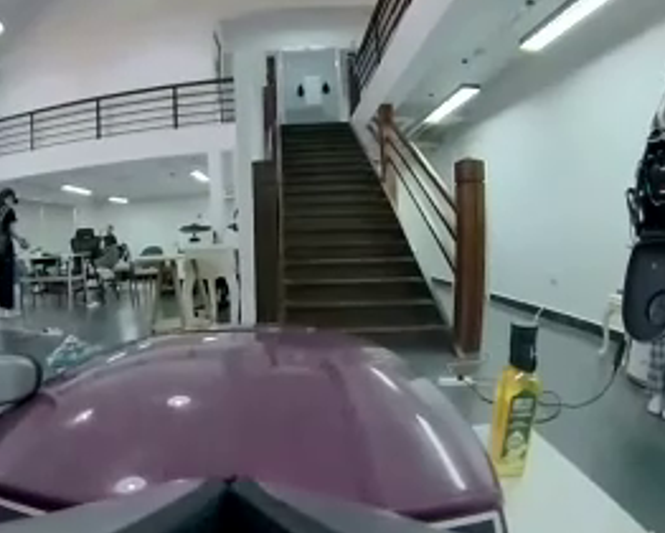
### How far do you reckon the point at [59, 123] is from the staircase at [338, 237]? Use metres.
approx. 6.025 metres

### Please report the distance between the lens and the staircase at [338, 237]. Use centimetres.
approx. 369.5 centimetres

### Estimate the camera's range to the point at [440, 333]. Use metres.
approx. 2.802 metres

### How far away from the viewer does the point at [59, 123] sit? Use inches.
approx. 228.7 inches

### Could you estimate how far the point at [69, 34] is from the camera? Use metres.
approx. 5.673 metres

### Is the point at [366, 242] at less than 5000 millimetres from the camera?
yes

